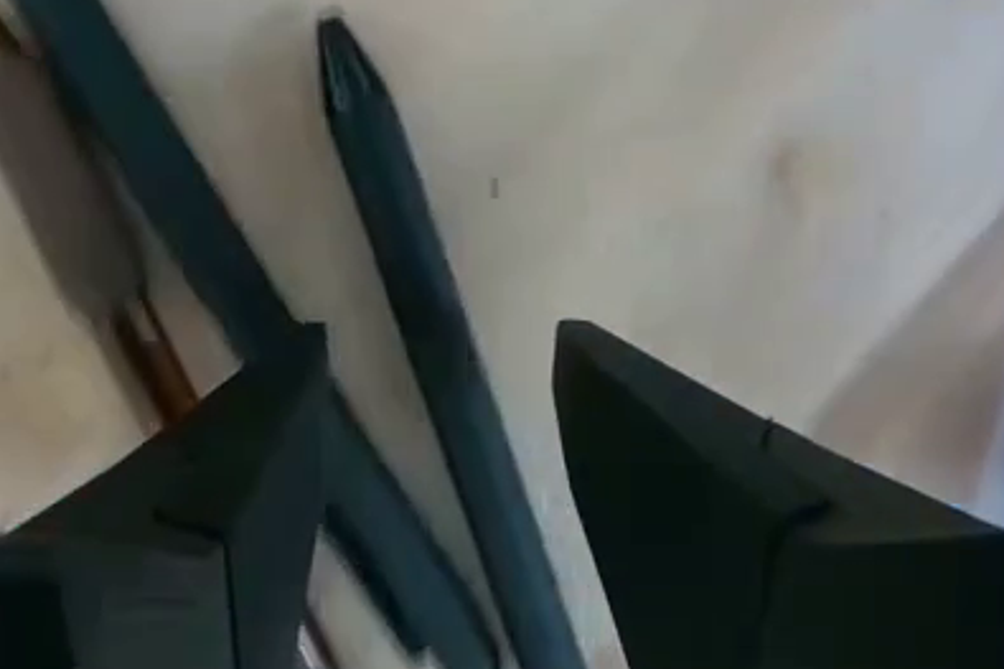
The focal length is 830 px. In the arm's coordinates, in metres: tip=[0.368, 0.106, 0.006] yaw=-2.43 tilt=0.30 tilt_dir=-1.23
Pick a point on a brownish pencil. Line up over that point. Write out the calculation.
Brownish pencil: at (57, 174)
Going straight down, the gripper lands at: (449, 352)
Gap right in the image ~ -0.054 m
Gap up in the image ~ 0.026 m
Image right, in the arm's axes = (cos(yaw), sin(yaw)) = (cos(-2.43), sin(-2.43)) = (-0.757, -0.653)
Image up, in the arm's axes = (-sin(yaw), cos(yaw)) = (0.653, -0.757)
Move = gap right * image right + gap up * image up = -0.054 * (-0.757, -0.653) + 0.026 * (0.653, -0.757) = (0.058, 0.016) m
Target = tip + move = (0.368, 0.106) + (0.058, 0.016) = (0.426, 0.122) m
Distance to move = sqrt(0.058**2 + 0.016**2) = 0.060 m
Lined up before moving (within 0.02 m)? 0.060 >= 0.02, so no
